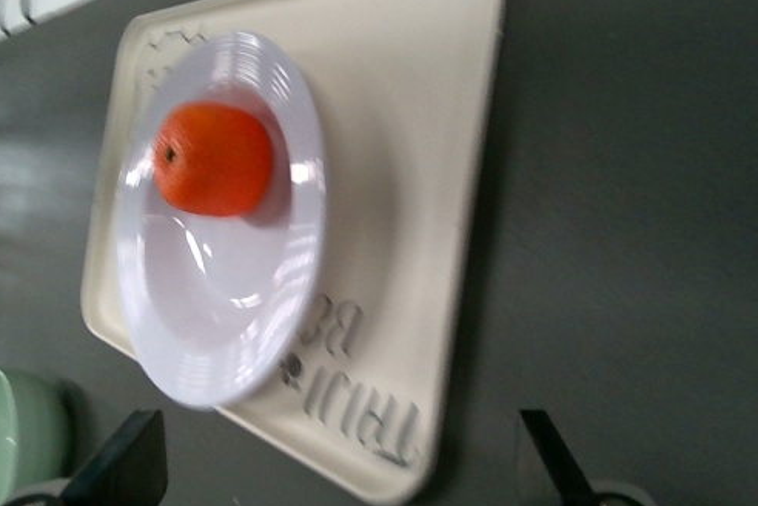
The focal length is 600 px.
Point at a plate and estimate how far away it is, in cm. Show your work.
Location: (218, 290)
Edge pixels: (220, 36), (220, 404)
Span in pixels = 404 - 36 = 368 px
Real span ~ 22.3 cm
Distance = focal length * real span / span in pixels = 600 * 22.3 / 368 = 36.4 cm
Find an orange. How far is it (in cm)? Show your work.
Location: (214, 156)
Edge pixels: (154, 159), (271, 159)
Span in pixels = 271 - 154 = 117 px
Real span ~ 6.8 cm
Distance = focal length * real span / span in pixels = 600 * 6.8 / 117 = 34.9 cm
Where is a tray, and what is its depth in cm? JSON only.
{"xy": [389, 36], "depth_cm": 31.4}
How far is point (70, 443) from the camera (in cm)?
52.4
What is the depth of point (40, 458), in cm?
48.6
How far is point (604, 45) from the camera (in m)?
0.24
